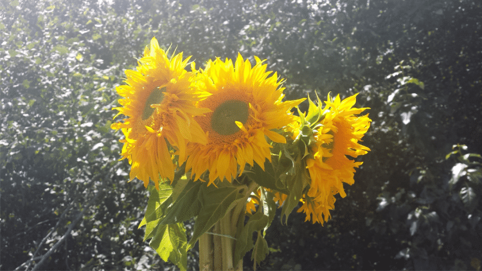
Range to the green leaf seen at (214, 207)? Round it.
Maybe 24 inches.

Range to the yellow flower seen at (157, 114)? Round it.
Maybe 21 inches.

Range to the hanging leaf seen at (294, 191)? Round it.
Maybe 24 inches.

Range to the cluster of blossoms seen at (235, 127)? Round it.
Maybe 22 inches.

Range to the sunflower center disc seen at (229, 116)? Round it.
Maybe 22 inches.

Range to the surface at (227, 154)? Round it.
Maybe 21 inches.

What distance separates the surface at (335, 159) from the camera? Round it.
24 inches.

